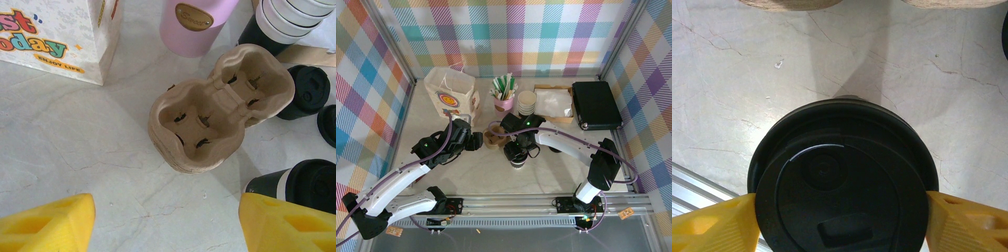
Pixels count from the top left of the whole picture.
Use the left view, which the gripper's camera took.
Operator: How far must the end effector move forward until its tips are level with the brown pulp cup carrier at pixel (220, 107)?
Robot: 18.1 cm.
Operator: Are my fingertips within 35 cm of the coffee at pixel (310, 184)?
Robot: Yes.
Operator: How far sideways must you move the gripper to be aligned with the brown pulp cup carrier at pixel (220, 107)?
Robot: It comes to 7.1 cm to the right.
